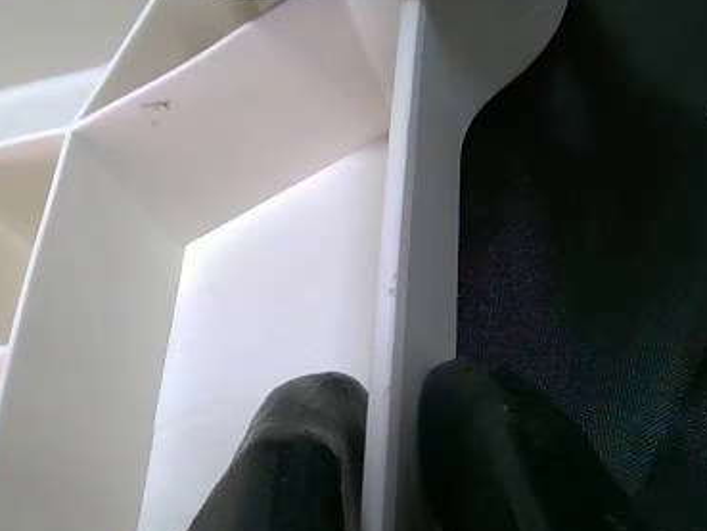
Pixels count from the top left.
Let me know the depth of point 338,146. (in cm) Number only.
15.1
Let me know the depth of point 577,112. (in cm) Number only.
13.8
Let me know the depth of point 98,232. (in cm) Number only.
14.2
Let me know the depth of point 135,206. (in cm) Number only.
15.2
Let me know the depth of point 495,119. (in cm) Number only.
14.1
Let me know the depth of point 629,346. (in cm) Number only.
11.6
